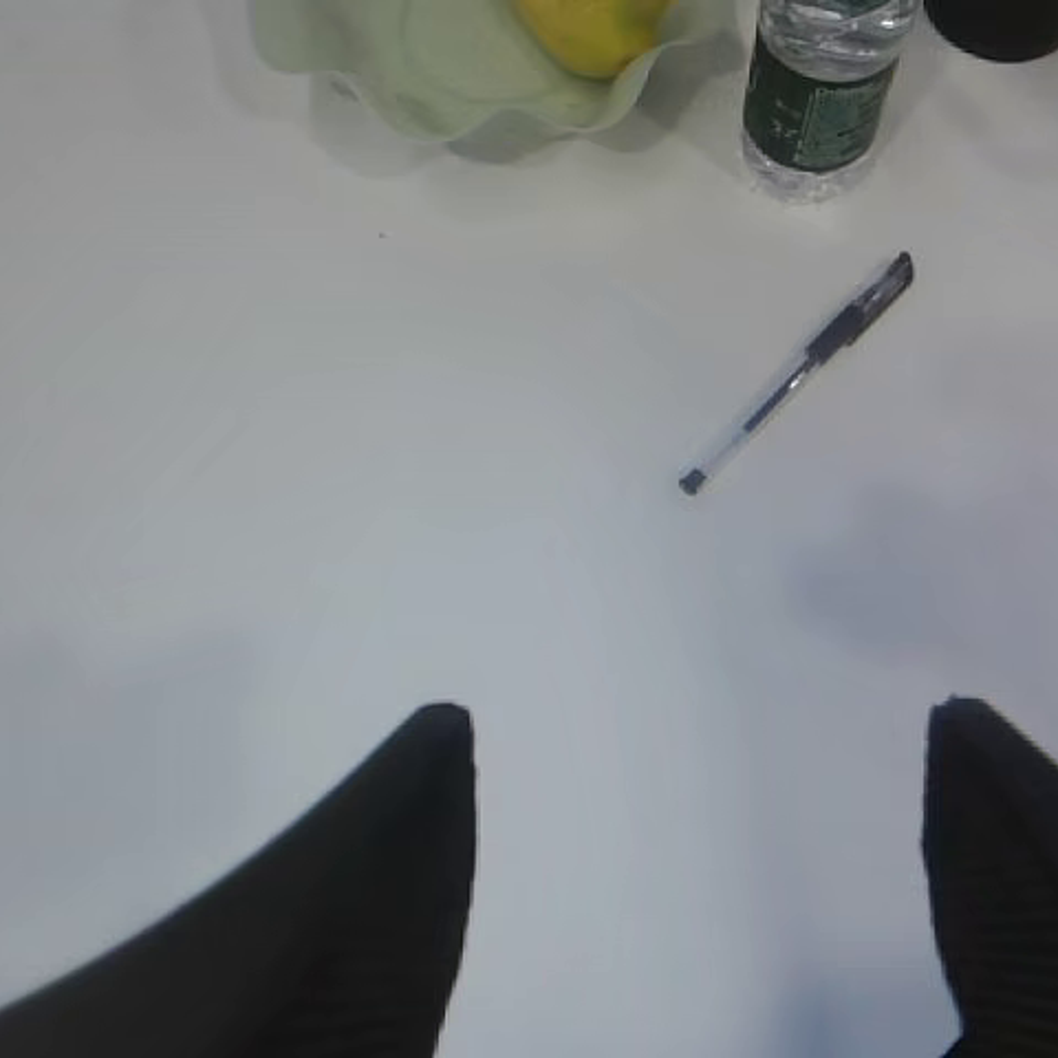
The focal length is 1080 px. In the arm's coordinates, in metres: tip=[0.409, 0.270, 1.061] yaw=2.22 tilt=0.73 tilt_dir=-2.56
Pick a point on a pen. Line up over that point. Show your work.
Pen: at (867, 307)
Where the gripper would land: (637, 862)
Gap right in the picture ≈ 0.094 m
Gap up in the picture ≈ 0.230 m
Picture right, in the arm's axes = (cos(yaw), sin(yaw)) = (cos(2.22), sin(2.22)) = (-0.605, 0.797)
Picture up, in the arm's axes = (-sin(yaw), cos(yaw)) = (-0.797, -0.605)
Move = gap right × picture right + gap up × picture up = 0.094 × (-0.605, 0.797) + 0.230 × (-0.797, -0.605) = (-0.240, -0.064) m
Target = tip + move = (0.409, 0.270) + (-0.240, -0.064) = (0.169, 0.206) m
Distance to move = √((-0.240)² + (-0.064)²) = 0.248 m
Lined up already (within 0.02 m)? 0.248 ≥ 0.02, so no
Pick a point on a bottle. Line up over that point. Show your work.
Bottle: at (823, 54)
Where the gripper would land: (637, 862)
Gap right in the picture ≈ 0.061 m
Gap up in the picture ≈ 0.289 m
Picture right, in the arm's axes = (cos(yaw), sin(yaw)) = (cos(2.22), sin(2.22)) = (-0.605, 0.797)
Picture up, in the arm's axes = (-sin(yaw), cos(yaw)) = (-0.797, -0.605)
Move = gap right × picture right + gap up × picture up = 0.061 × (-0.605, 0.797) + 0.289 × (-0.797, -0.605) = (-0.267, -0.126) m
Target = tip + move = (0.409, 0.270) + (-0.267, -0.126) = (0.142, 0.144) m
Distance to move = √((-0.267)² + (-0.126)²) = 0.295 m
Lined up already (within 0.02 m)? 0.295 ≥ 0.02, so no
